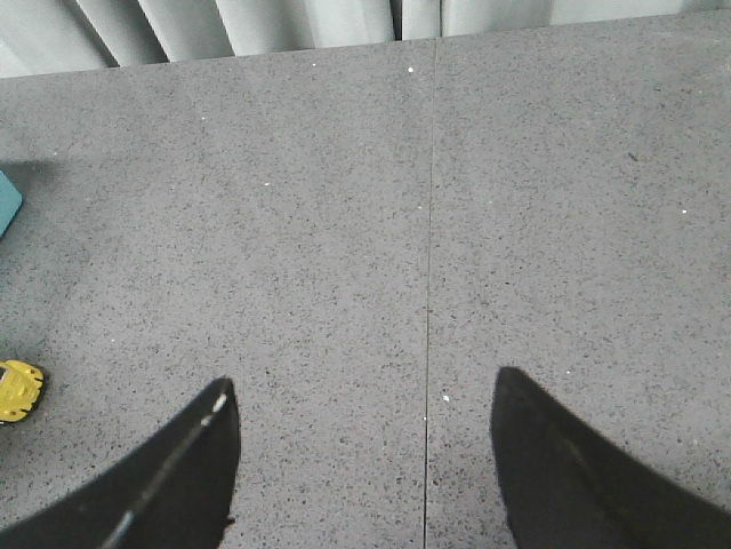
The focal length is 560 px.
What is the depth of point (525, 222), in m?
0.455
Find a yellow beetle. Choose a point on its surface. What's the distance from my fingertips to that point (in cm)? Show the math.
Where the fingertips would meet: at (376, 415), depth ≈ 11.7 cm
Yellow beetle: at (21, 380), depth ≈ 42.5 cm
Ahead = object depth - fingertip depth = 42.5 - 11.7 = 30.8 cm
Right of the fingertips ≈ -25.8 cm
Down from the fingertips ≈ 5.7 cm
Straight-line distance = √(ahead² + right² + down²) = √(30.8² + (-25.8)² + 5.7²) = 40.6 cm
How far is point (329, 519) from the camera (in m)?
0.353
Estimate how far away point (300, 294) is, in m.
0.452
